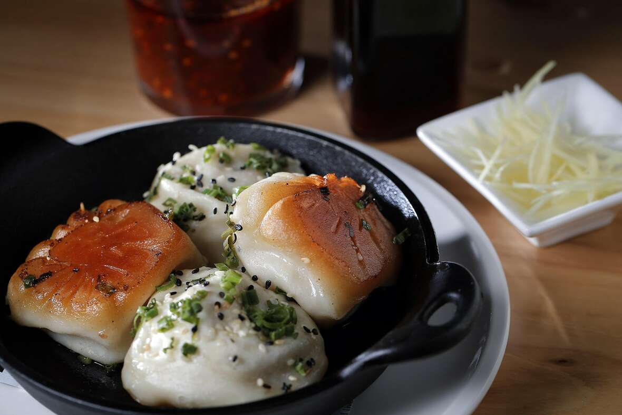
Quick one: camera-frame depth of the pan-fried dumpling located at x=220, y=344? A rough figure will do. 0.31 m
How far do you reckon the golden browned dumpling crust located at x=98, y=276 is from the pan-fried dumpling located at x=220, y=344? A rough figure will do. 0.05 m
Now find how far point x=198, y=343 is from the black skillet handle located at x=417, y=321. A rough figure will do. 0.06 m
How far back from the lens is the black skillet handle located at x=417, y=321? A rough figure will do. 0.31 m
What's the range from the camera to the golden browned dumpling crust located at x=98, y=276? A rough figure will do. 0.33 m
